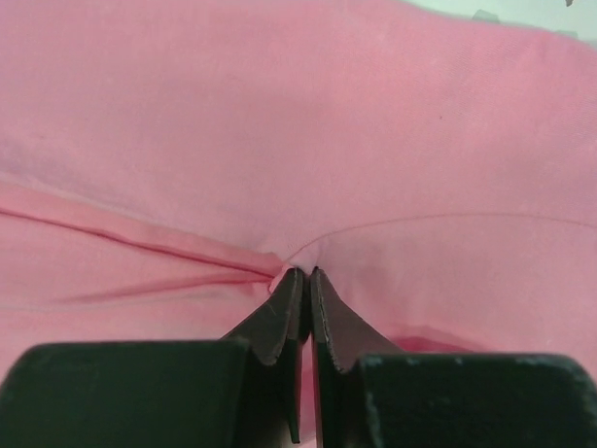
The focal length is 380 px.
Along the viewing direction, how far away is the surface at x=384, y=12, in m? -> 0.157 metres.
Depth to the surface at x=335, y=218, please. Measure in m. -> 0.177 metres.
Could you estimate how far the surface at x=529, y=267 is from the camera, in m? -> 0.181 metres.
Which of the two, the surface at x=422, y=28 or the surface at x=475, y=256, is further from the camera? -> The surface at x=475, y=256.
